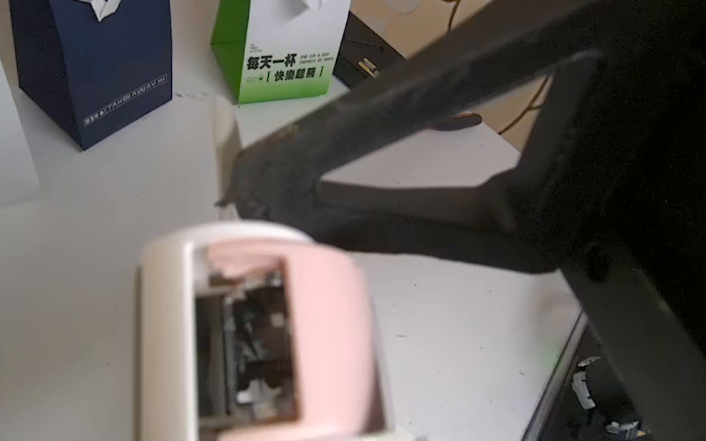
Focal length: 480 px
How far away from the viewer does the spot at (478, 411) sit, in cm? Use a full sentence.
The distance between the lens and the spot at (478, 411) is 46.9 cm.
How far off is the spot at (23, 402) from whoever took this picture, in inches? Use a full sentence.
Seen from the camera, the spot at (23, 402) lies at a depth of 11.8 in.
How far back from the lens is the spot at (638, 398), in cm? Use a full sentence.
The distance from the camera to the spot at (638, 398) is 11.4 cm.
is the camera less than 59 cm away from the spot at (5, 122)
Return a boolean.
True
